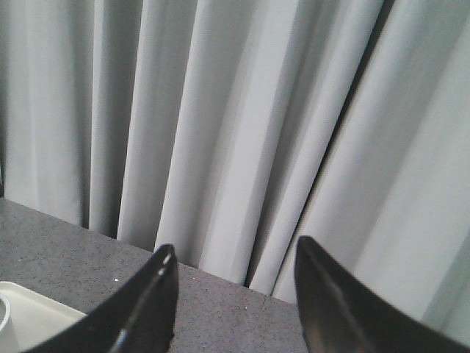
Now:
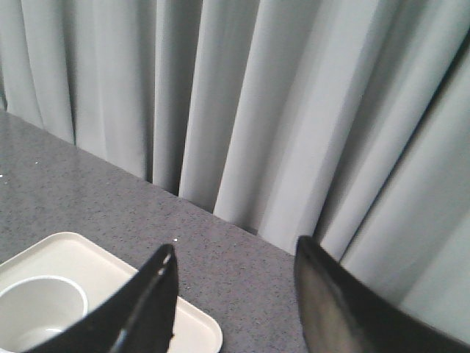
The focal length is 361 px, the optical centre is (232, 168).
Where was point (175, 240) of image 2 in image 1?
[116, 280]
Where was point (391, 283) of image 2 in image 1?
hidden
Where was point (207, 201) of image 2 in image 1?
[147, 240]
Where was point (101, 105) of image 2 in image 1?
[33, 154]
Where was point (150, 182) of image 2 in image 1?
[86, 228]
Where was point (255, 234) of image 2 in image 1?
[195, 267]
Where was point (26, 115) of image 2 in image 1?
out of view
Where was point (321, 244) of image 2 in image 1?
[257, 267]
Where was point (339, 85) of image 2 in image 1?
[258, 121]
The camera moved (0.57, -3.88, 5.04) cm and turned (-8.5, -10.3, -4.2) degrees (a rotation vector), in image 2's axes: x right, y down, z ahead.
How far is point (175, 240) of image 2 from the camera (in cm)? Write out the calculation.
In image 1: (116, 280)
Lens distortion: small
Without the rotation = (116, 280) rotated by (8.5, 10.3, 4.2) degrees = (182, 214)
Parallax in y = 214 - 240 = -26 px
Pixels from centre = 214 - 168 = 46 px
Depth = (focal length × move down - pixels from centre × move ahead) / parallax = (361 × (-3.88) - 46 × 5.04) / (-26) = (-1400.68 - 231.84) / (-26) = -1632.52 / (-26) = 62.8 cm
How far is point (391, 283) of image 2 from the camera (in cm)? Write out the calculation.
In image 1: hidden, so can't triangulate
Depth ≈ 61.0 cm
